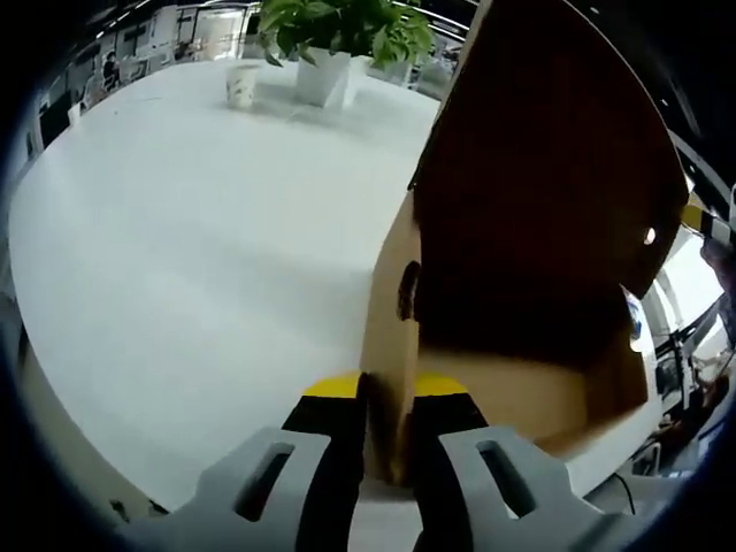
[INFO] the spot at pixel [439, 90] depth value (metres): 2.331
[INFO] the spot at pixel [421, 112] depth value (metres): 0.588
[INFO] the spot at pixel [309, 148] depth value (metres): 0.294
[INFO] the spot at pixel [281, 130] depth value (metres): 0.308
